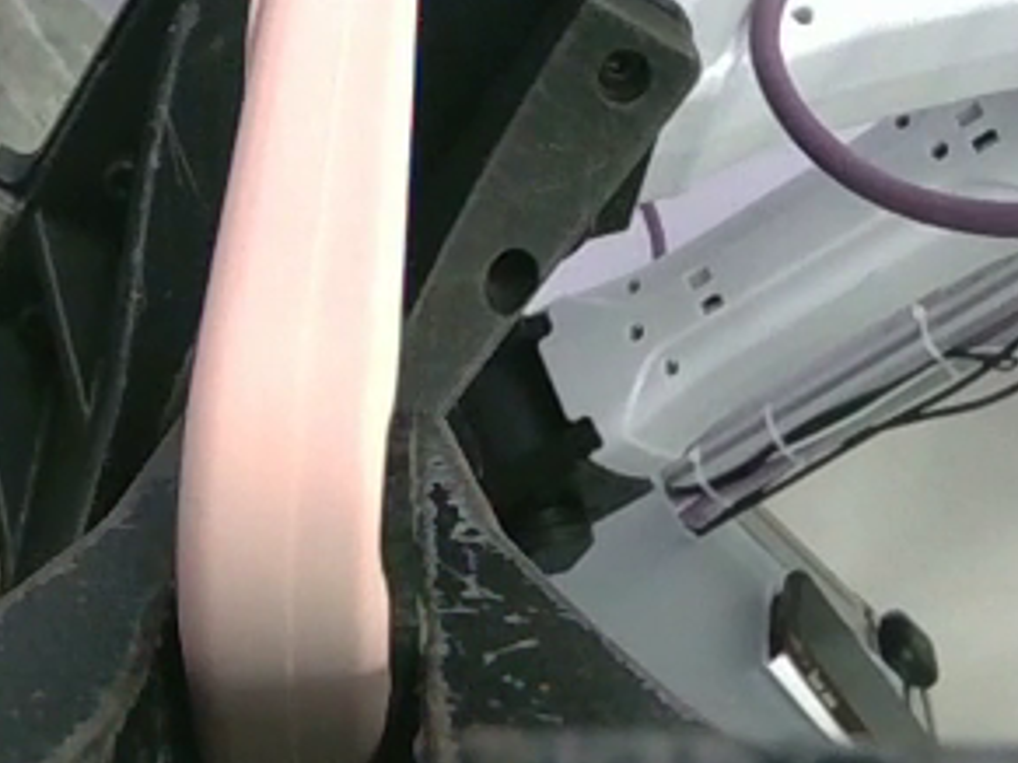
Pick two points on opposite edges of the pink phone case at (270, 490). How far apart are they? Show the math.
True span ~ 1.1 cm
Opposite edges: (184, 488), (383, 494)
Span in the image = sqrt((383 - 184)**2 + (494 - 488)**2) = 199 px
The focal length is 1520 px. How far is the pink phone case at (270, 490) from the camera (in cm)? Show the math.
Depth = focal length * true span / span in the image = 1520 * 1.1 / 199 = 8.4 cm
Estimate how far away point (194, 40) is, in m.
0.198
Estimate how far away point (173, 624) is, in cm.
8.9
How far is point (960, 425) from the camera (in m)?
1.113
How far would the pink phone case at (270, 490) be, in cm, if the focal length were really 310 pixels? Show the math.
Depth = focal length * true span / span in the image = 310 * 1.1 / 199 = 1.7 cm
